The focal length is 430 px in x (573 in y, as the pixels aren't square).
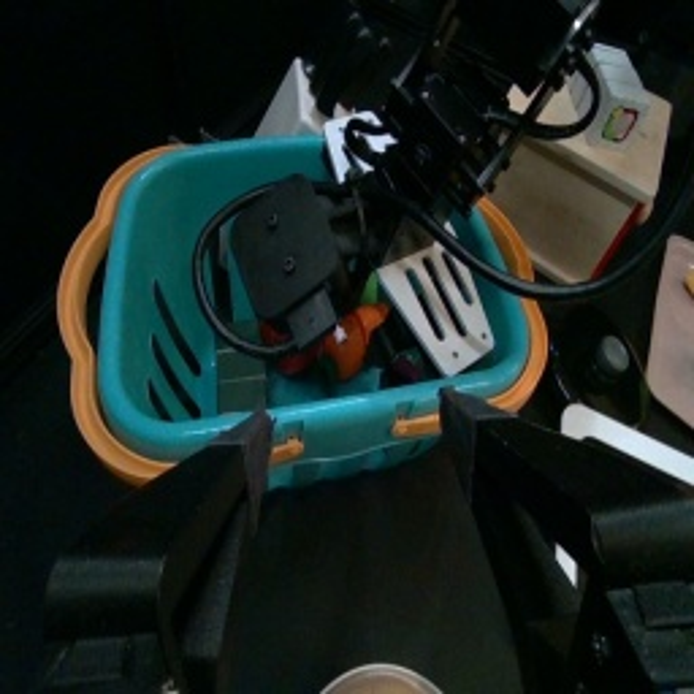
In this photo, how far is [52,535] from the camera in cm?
28.7

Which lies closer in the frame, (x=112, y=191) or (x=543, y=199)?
(x=112, y=191)

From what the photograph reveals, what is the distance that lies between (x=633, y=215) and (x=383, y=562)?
33.4cm

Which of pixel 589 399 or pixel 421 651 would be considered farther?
pixel 589 399

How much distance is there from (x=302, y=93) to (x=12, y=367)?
0.910 feet

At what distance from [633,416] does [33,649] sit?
1.530 ft

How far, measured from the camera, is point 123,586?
0.069 metres

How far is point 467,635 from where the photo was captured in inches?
11.40

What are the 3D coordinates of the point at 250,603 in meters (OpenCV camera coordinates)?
(-0.065, 0.127, 0.283)

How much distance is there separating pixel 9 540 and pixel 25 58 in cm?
24.5

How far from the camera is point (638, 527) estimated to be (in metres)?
0.072

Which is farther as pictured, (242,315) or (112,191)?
(242,315)

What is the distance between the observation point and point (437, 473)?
13.34 inches

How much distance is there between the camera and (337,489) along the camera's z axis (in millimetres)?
324

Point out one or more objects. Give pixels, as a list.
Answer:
- carrot [351,337]
- basket [161,407]

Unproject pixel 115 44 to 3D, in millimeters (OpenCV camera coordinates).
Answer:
(-185, -182, 334)

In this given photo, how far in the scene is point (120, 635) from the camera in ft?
0.224

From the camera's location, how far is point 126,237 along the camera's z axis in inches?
9.76
